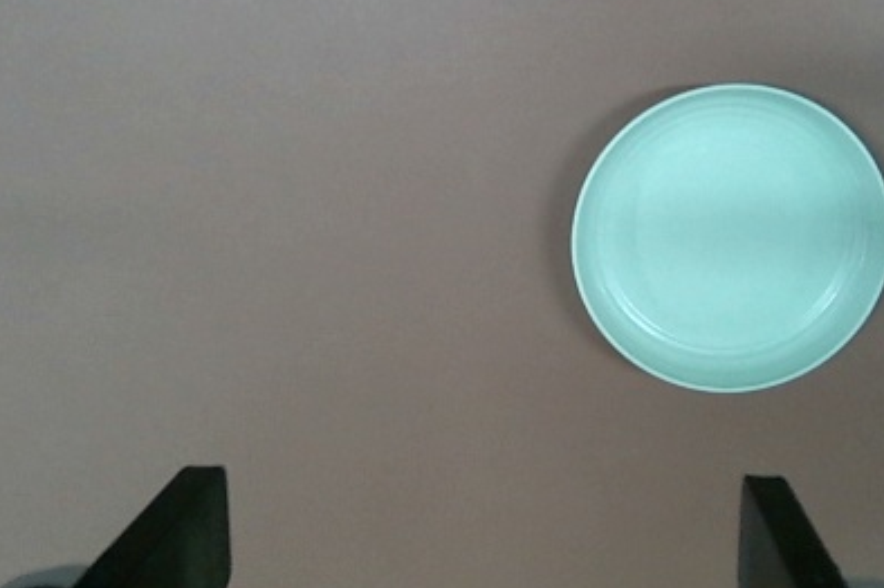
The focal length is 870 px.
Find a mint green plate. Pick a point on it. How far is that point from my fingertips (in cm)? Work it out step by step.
Where the fingertips would meet: at (486, 518), depth ~ 16.4 cm
Mint green plate: at (737, 214), depth ~ 56.2 cm
Ahead = object depth - fingertip depth = 56.2 - 16.4 = 39.8 cm
Right of the fingertips ~ 13.7 cm
Down from the fingertips ~ -4.6 cm
Straight-line distance = sqrt(ahead**2 + right**2 + down**2) = sqrt(39.8**2 + 13.7**2 + (-4.6)**2) = 42.3 cm
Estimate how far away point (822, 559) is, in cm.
12.1
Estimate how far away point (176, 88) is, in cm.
56.4
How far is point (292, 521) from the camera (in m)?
0.628
